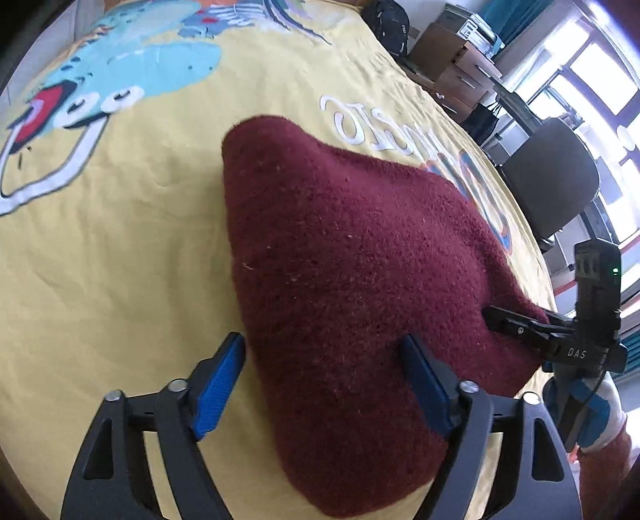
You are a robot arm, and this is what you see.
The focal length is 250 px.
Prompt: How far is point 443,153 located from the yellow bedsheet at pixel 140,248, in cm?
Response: 45.8

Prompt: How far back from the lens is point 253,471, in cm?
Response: 10.5

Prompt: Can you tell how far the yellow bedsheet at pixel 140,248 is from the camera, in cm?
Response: 13.1

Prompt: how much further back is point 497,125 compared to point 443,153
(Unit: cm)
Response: 83.9

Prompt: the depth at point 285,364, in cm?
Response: 11.4

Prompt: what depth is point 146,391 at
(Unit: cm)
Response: 10.1

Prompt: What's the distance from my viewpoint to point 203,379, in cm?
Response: 7.4

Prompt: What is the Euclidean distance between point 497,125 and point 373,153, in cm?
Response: 178.9

